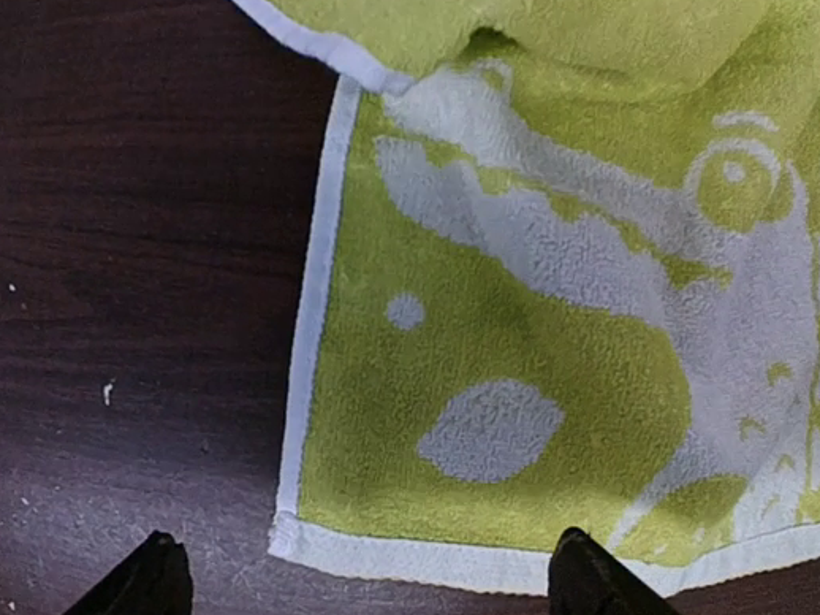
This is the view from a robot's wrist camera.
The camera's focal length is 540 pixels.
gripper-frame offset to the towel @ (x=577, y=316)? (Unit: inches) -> Head 2.2 inches to the right, 1.0 inches up and 2.2 inches forward.
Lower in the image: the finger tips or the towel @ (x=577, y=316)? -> In the image, the finger tips appear lower than the towel @ (x=577, y=316).
